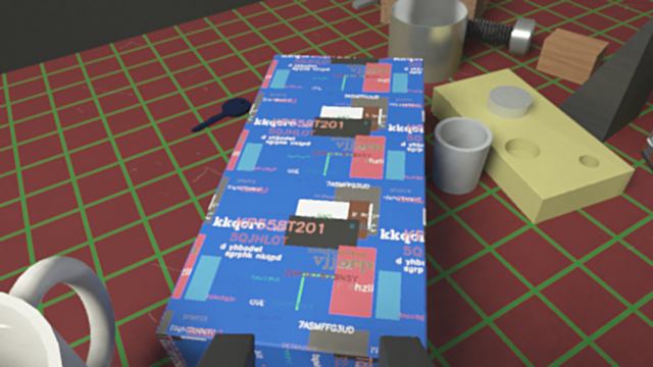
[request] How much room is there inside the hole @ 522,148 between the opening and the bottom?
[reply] 10 mm
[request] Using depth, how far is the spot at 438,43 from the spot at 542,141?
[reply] 119 mm
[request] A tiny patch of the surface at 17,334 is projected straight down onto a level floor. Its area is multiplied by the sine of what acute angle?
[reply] 0°
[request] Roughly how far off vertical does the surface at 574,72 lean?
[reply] 0°
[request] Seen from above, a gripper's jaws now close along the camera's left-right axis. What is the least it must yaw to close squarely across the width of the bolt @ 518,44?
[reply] 62°
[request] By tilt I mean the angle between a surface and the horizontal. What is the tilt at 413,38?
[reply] 90°
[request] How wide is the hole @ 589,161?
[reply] 12 mm
